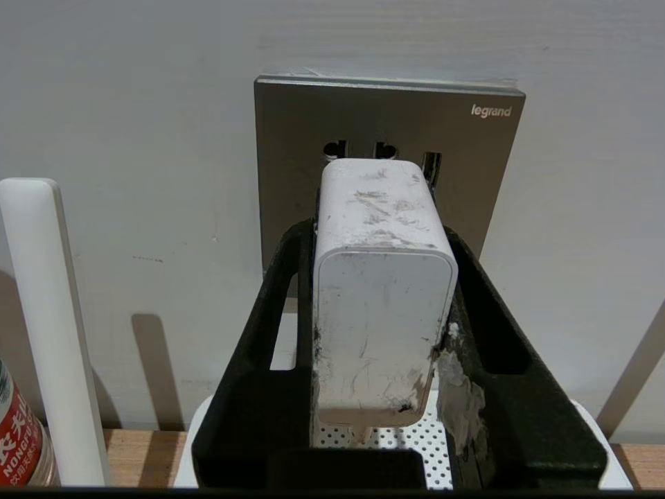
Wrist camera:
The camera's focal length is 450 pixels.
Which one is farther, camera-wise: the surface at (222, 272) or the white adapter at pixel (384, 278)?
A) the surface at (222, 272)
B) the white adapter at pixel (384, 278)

A)

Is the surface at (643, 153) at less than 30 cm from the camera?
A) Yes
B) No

A)

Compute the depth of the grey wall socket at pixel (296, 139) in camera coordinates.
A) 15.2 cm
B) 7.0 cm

A)

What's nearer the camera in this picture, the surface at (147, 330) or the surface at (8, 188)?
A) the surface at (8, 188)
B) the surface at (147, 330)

A)

